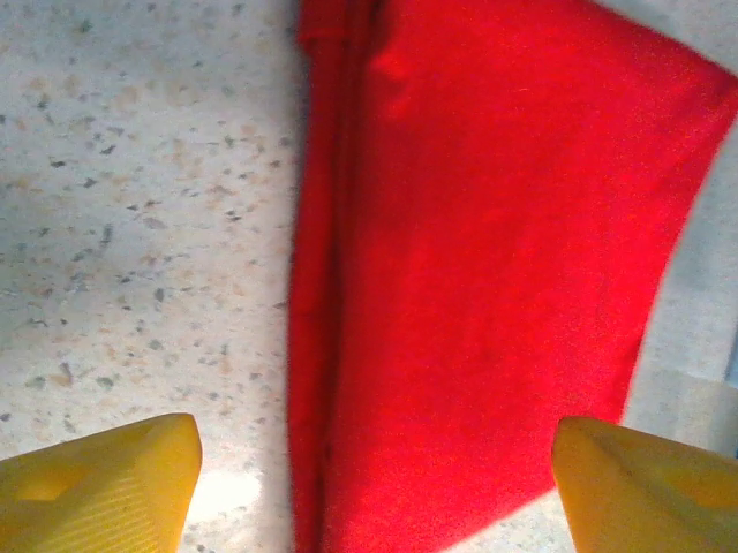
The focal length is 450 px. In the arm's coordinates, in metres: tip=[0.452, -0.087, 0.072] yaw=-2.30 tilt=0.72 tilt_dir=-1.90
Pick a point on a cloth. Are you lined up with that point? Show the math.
Cloth: pixel (511, 152)
Going straight down, the gripper lands at: (255, 353)
Error right in the picture ≈ 0.079 m
Error up in the picture ≈ 0.062 m
Picture right, in the arm's axes = (cos(yaw), sin(yaw)) = (cos(-2.30), sin(-2.30)) = (-0.666, -0.746)
Picture up, in the arm's axes = (-sin(yaw), cos(yaw)) = (0.746, -0.666)
Move = error right × picture right + error up × picture up = 0.079 × (-0.666, -0.746) + 0.062 × (0.746, -0.666) = (-0.006, -0.100) m
New position = tip + move = (0.452, -0.087) + (-0.006, -0.100) = (0.446, -0.187) m
Distance to move = √((-0.006)² + (-0.100)²) = 0.100 m
Lined up (within 0.02 m)? 0.100 ≥ 0.02, so no
